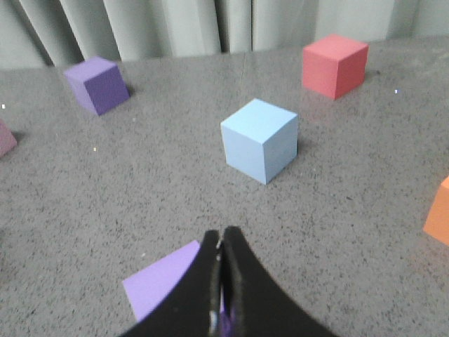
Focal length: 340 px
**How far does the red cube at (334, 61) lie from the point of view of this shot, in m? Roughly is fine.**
0.45 meters

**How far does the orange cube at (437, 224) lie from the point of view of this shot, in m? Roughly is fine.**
0.30 meters

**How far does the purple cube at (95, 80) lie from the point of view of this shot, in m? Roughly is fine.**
0.50 meters

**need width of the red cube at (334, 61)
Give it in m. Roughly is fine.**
0.08 meters

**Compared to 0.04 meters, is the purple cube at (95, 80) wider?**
Yep

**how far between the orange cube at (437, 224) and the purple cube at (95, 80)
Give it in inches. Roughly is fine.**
18 inches

